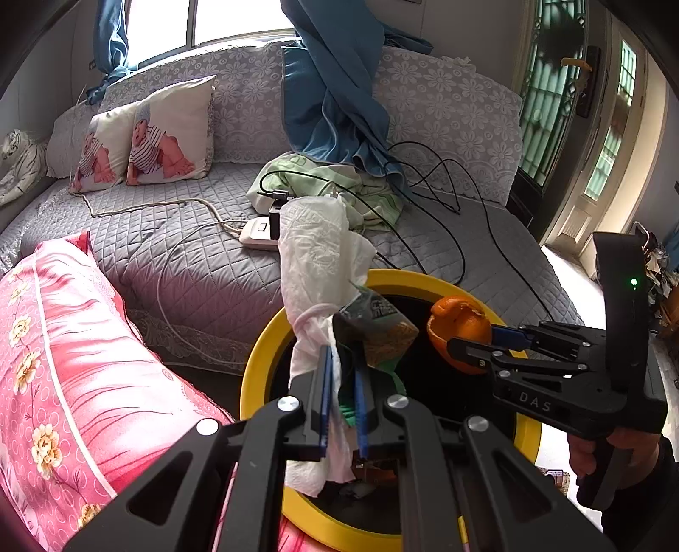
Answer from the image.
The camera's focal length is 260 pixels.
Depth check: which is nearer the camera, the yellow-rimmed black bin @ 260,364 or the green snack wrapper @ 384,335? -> Pretty sure it's the green snack wrapper.
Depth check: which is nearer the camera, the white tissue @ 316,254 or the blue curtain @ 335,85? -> Pretty sure it's the white tissue.
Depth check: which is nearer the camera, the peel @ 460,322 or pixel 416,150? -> Pretty sure it's the peel @ 460,322.
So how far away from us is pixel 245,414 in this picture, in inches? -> I'd estimate 6.4 inches.
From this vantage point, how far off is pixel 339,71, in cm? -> It's about 54.1 centimeters away.
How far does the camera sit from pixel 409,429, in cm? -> Estimated at 6.5 centimeters.
